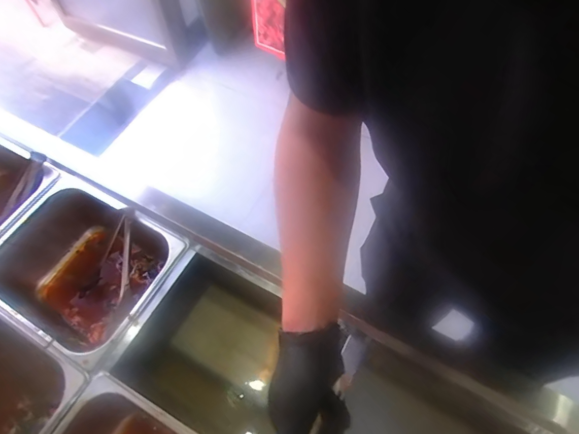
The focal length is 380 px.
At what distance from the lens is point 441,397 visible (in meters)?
0.690

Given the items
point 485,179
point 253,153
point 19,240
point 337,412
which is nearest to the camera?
point 485,179

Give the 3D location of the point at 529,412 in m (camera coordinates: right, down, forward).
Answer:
(0.336, 0.276, 0.557)

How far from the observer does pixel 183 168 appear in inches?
94.00

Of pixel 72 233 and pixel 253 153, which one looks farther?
pixel 253 153

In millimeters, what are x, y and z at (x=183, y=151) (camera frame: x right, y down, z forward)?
(-670, -410, 2359)

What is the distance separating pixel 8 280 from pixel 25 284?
0.036 metres

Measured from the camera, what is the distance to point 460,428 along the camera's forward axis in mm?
663

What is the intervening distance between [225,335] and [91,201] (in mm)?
402

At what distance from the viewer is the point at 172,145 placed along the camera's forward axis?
7.488ft

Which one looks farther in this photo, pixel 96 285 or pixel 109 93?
pixel 109 93

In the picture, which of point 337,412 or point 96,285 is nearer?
point 337,412

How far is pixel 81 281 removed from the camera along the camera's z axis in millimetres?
805

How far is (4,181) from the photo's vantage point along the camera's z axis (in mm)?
910

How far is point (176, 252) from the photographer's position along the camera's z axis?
0.650m

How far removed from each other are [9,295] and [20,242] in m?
0.098

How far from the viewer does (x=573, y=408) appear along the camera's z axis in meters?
0.540

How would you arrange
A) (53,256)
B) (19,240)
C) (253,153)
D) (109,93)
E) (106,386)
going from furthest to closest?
(253,153) → (109,93) → (53,256) → (19,240) → (106,386)

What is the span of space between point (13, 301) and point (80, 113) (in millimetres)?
1762

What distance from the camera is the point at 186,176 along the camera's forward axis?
2397mm

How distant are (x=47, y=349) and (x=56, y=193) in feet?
0.977

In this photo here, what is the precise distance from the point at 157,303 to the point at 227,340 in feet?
0.511

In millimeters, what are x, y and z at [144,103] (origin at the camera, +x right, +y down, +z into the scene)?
(-799, -628, 2054)
